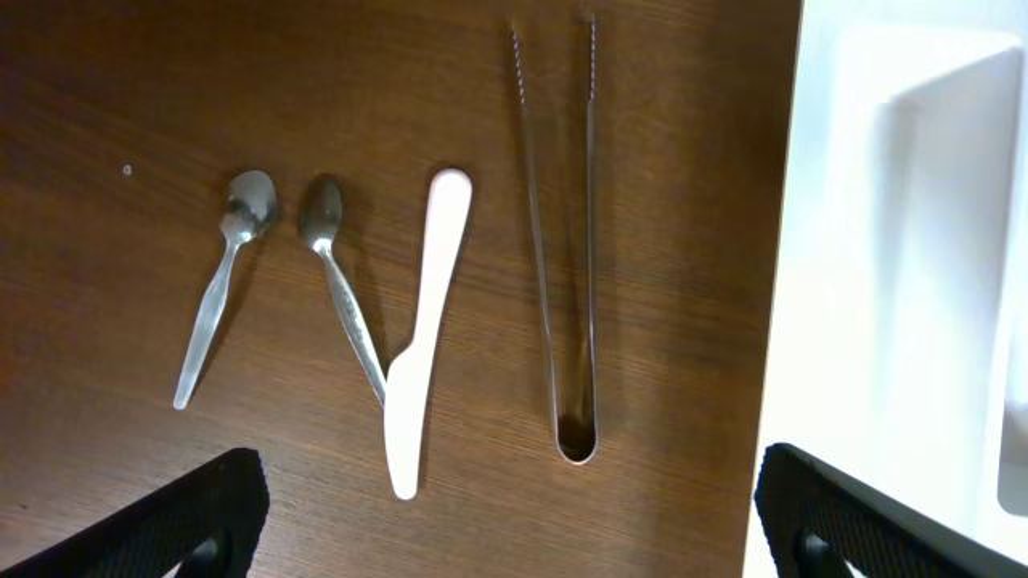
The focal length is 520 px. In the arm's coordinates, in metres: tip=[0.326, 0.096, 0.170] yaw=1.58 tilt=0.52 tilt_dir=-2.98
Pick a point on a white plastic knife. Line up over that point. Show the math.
White plastic knife: at (408, 378)
Where the gripper would land: (542, 375)
Offset right in the image ≈ -0.071 m
Offset up in the image ≈ -0.002 m
Image right, in the arm's axes = (cos(yaw), sin(yaw)) = (cos(1.58), sin(1.58)) = (-0.009, 1.000)
Image up, in the arm's axes = (-sin(yaw), cos(yaw)) = (-1.000, -0.009)
Move = offset right × image right + offset up × image up = -0.071 × (-0.009, 1.000) + (-0.002) × (-1.000, -0.009) = (0.003, -0.071) m
Goal = tip + move = (0.326, 0.096) + (0.003, -0.071) = (0.329, 0.025) m
Distance to move = √(0.003² + (-0.071)²) = 0.071 m
Already lined up (within 0.02 m)? 0.071 ≥ 0.02, so no
